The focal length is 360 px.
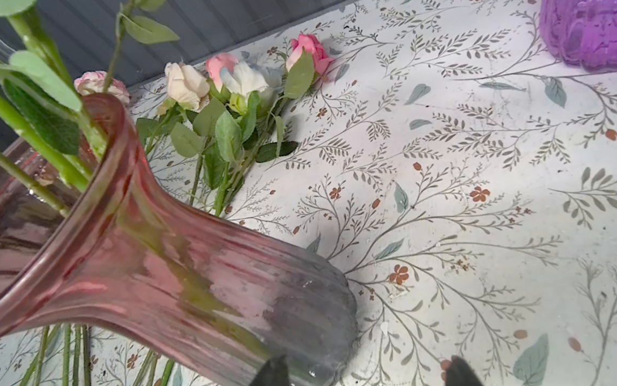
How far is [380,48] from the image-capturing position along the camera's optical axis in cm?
43.3

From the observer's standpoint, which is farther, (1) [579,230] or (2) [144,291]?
(1) [579,230]

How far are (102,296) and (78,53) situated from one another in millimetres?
761

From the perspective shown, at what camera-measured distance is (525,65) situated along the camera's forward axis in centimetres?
31.3

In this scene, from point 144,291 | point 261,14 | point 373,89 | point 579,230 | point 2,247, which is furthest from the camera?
point 261,14

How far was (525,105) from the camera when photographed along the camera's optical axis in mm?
294

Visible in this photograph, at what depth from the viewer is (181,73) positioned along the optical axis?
549 millimetres

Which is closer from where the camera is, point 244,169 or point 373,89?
point 373,89

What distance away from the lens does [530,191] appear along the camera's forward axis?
260mm

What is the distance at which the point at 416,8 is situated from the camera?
434 millimetres

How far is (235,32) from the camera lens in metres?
0.654

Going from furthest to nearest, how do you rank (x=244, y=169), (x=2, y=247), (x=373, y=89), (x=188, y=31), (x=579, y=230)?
(x=188, y=31), (x=244, y=169), (x=373, y=89), (x=579, y=230), (x=2, y=247)

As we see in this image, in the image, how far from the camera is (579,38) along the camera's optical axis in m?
0.256

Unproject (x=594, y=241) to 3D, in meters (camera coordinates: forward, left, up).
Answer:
(0.222, -0.195, -0.031)

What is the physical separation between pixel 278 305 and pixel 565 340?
17.8 cm

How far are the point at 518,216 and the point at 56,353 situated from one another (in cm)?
50.2

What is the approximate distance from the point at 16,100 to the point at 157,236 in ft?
0.211

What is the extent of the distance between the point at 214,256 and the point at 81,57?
745 millimetres

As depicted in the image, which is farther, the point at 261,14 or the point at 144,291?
the point at 261,14

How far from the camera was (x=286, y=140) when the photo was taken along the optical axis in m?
0.439

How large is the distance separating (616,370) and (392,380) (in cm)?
13.8

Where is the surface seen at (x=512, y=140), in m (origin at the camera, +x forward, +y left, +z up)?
(0.286, -0.175, 0.042)

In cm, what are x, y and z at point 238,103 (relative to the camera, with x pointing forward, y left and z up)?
(44.2, 7.9, 10.1)
